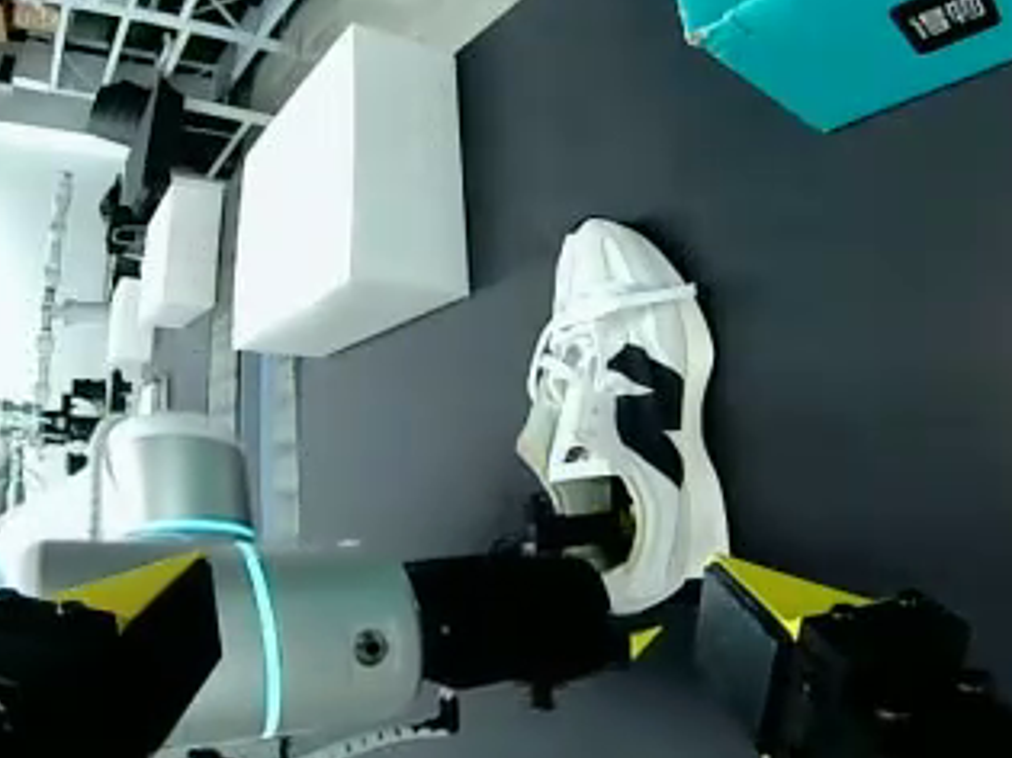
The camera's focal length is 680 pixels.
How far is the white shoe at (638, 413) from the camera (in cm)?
47.7
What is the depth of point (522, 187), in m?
0.656
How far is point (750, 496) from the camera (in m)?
0.419
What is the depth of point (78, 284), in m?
4.091
